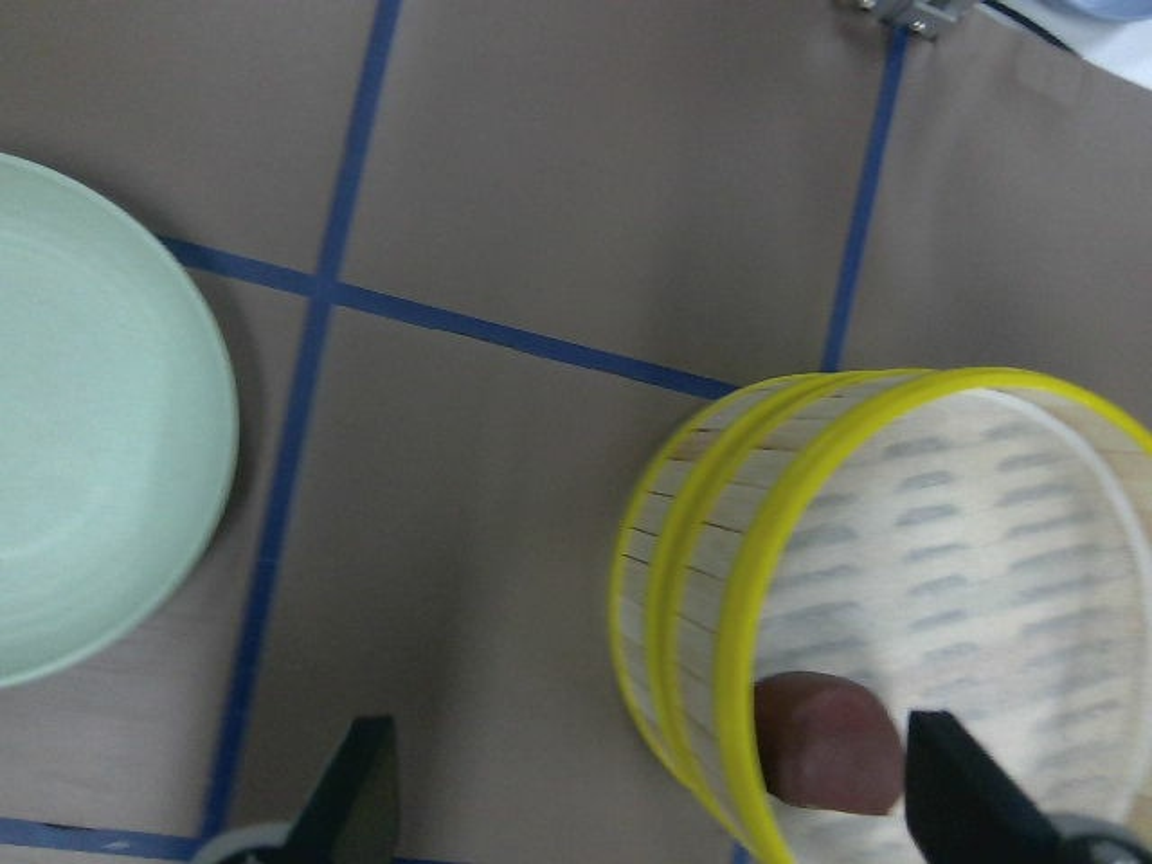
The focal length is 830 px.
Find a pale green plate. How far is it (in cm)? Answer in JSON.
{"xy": [117, 387], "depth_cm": 33.7}
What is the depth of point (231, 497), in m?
0.35
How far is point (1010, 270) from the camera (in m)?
0.45
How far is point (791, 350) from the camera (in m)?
0.42
